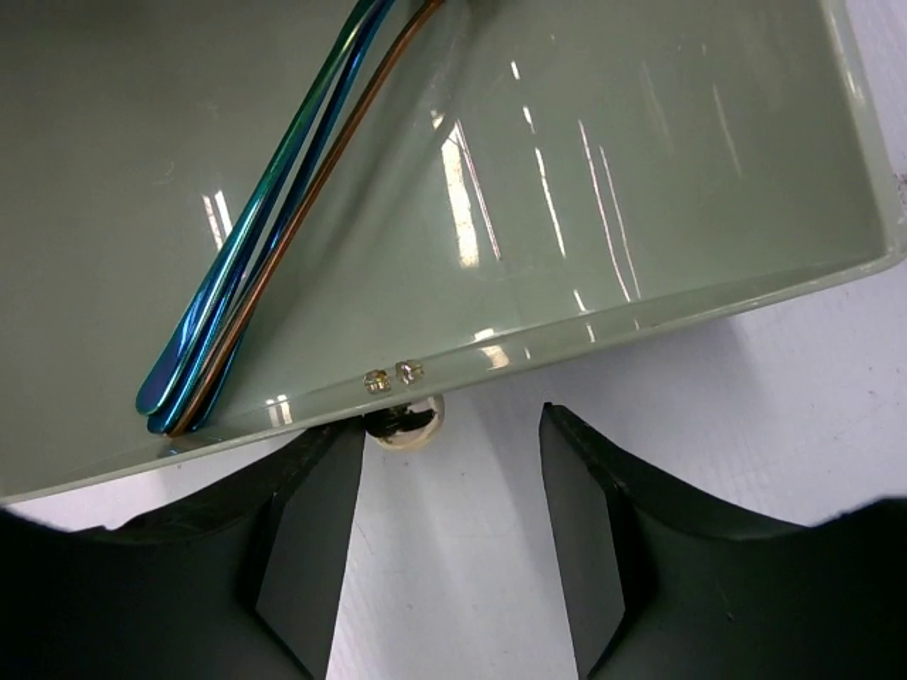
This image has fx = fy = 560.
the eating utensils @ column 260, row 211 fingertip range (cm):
8.3
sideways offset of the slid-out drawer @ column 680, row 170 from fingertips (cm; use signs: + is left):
-7.0
